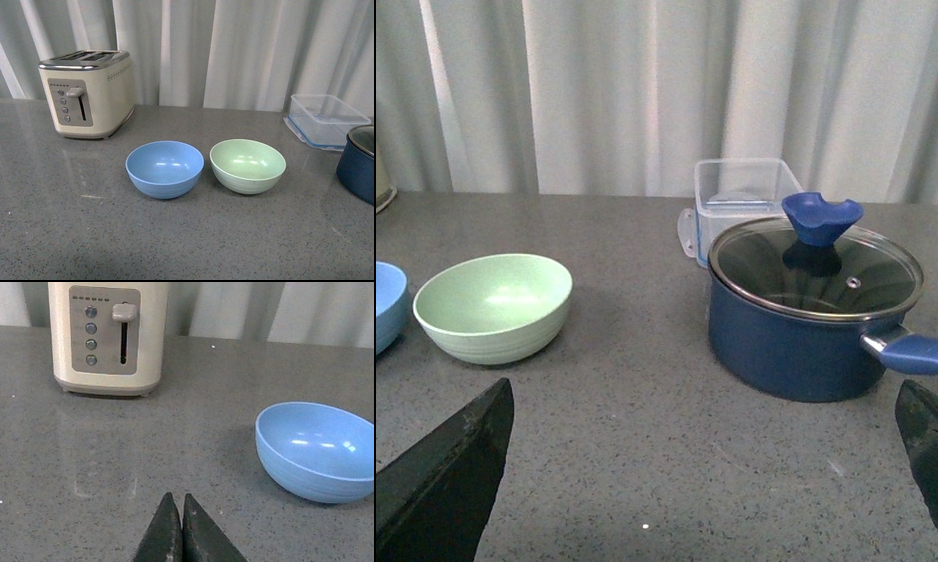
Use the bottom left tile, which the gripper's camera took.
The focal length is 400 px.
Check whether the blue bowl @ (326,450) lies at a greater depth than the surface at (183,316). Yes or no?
no
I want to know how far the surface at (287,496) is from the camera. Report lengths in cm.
41.2 centimetres
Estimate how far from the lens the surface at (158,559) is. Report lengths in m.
0.074 metres
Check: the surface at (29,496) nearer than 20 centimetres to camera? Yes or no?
no
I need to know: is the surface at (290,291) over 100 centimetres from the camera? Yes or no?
no
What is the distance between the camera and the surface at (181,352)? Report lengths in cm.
74.0 centimetres
